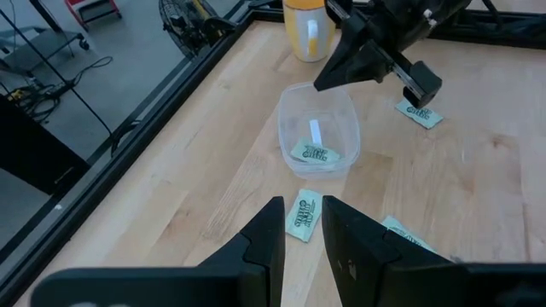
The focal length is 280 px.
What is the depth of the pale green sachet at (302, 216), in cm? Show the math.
Actual size ≈ 5.9 cm
Endpoints: (294, 236), (314, 192)
Size in the image = √((314 − 294)² + (236 − 192)²) = 48 px
Depth = focal length × actual size / size in the image = 280 × 5.9 / 48 = 34.4 cm
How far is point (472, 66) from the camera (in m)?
0.434
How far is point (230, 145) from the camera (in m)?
0.403
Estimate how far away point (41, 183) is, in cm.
137.5
